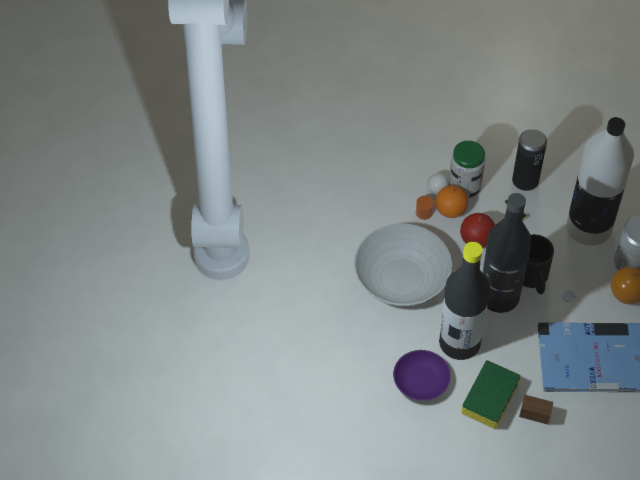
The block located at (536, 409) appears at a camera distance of 224 centimeters.
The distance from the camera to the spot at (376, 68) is 274 centimeters.
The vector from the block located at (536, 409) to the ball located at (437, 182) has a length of 51 centimeters.
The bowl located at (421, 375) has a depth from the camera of 231 centimeters.
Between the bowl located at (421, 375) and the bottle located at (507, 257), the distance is 27 centimeters.
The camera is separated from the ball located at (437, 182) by 251 centimeters.
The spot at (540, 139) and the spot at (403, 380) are 54 centimeters apart.
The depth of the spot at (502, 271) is 228 centimeters.
